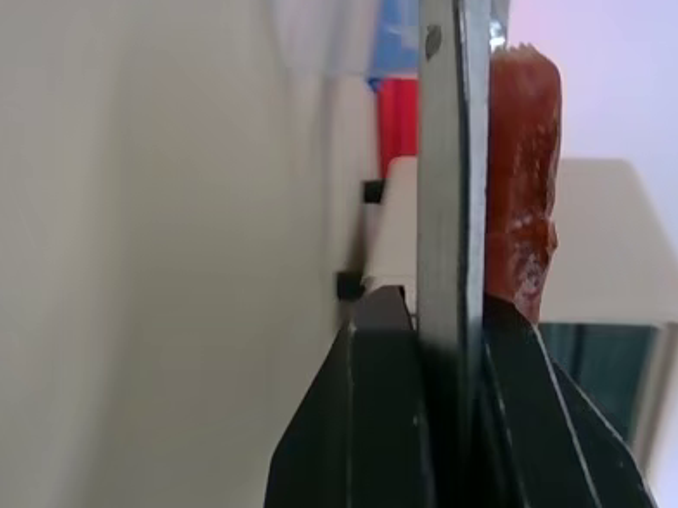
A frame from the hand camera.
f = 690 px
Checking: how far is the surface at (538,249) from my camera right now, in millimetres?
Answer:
About 98 millimetres
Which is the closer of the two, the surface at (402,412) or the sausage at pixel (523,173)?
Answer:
The surface at (402,412)
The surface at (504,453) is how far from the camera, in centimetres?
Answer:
About 6.0 centimetres
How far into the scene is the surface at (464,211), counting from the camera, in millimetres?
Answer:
About 63 millimetres
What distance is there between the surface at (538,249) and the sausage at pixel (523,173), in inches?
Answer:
About 0.6 inches
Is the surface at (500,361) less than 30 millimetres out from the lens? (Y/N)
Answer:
N
